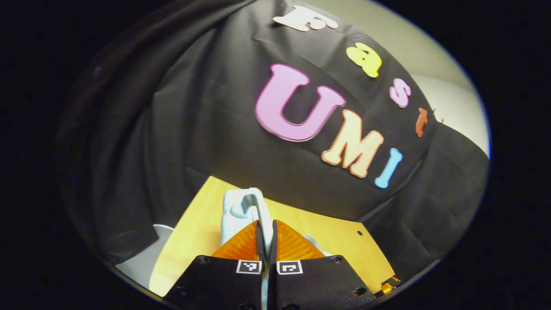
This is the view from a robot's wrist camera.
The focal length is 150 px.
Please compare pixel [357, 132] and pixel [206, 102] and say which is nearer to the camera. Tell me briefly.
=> Between pixel [357, 132] and pixel [206, 102], the one that comes first in depth is pixel [206, 102].
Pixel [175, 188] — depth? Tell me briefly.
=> The camera sees pixel [175, 188] at a depth of 645 millimeters.
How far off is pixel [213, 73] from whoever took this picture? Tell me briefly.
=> The distance from the camera to pixel [213, 73] is 468 millimeters.
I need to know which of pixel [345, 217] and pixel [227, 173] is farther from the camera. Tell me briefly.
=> Between pixel [345, 217] and pixel [227, 173], the object deeper in the scene is pixel [345, 217].
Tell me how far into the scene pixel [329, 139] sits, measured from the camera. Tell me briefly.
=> Relative to the camera, pixel [329, 139] sits at a depth of 615 millimeters.
